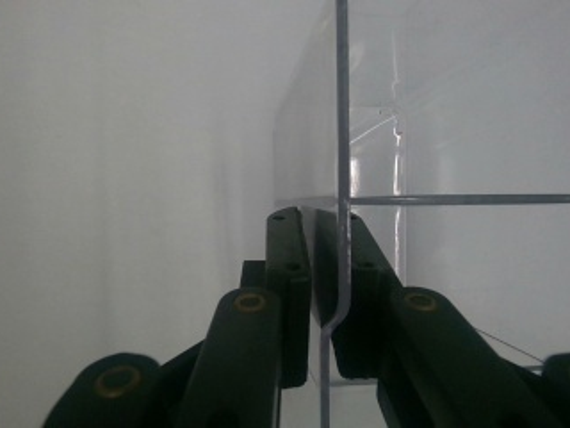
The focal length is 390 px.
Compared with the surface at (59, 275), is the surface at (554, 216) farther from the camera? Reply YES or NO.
YES
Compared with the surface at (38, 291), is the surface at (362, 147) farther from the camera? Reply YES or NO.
YES
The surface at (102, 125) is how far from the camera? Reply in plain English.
From the lens, the surface at (102, 125) is about 19.0 centimeters away.
